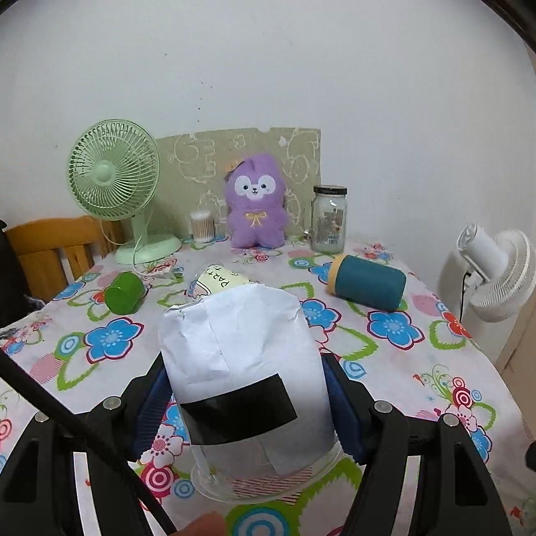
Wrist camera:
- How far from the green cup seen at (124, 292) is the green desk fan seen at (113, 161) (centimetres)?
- 27.2 centimetres.
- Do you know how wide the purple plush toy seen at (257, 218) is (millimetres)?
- 129 millimetres.
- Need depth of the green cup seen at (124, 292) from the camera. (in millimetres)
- 333 millimetres.
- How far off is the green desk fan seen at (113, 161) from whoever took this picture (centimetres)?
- 39.7 centimetres.
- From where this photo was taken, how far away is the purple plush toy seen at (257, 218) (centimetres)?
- 53.7 centimetres.
